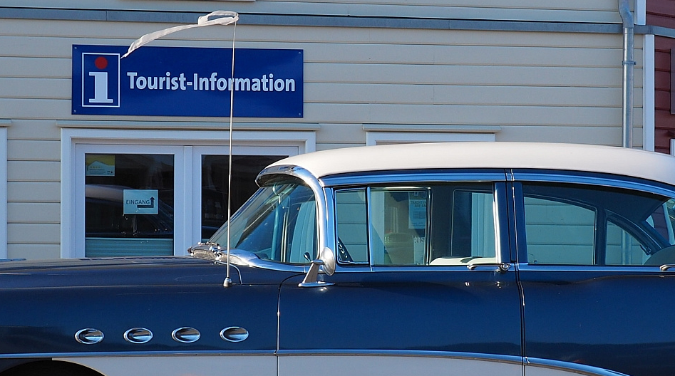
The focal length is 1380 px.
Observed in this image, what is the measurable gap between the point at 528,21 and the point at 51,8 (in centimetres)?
430

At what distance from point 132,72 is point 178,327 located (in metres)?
6.24

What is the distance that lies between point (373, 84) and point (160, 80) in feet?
6.33

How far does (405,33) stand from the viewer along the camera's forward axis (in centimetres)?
1278

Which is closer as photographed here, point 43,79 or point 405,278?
point 405,278

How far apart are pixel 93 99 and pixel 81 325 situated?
618 cm

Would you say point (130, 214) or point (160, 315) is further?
point (130, 214)

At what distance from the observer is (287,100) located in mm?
12552

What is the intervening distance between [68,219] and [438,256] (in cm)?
628

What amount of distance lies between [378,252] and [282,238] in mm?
482

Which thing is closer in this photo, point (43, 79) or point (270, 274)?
point (270, 274)

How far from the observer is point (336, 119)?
1267cm

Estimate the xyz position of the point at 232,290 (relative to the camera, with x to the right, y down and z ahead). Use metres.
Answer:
(-0.49, 0.48, 6.53)

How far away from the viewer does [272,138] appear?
1257 cm

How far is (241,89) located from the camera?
1255cm

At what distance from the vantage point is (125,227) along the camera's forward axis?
41.1 ft

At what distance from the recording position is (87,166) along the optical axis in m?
12.5

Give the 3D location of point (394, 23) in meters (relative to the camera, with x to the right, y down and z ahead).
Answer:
(0.52, -1.51, 12.73)

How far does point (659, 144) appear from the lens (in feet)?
43.7

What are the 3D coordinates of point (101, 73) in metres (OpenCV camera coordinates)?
(-2.06, -1.00, 12.33)

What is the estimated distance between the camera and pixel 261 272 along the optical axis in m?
6.64
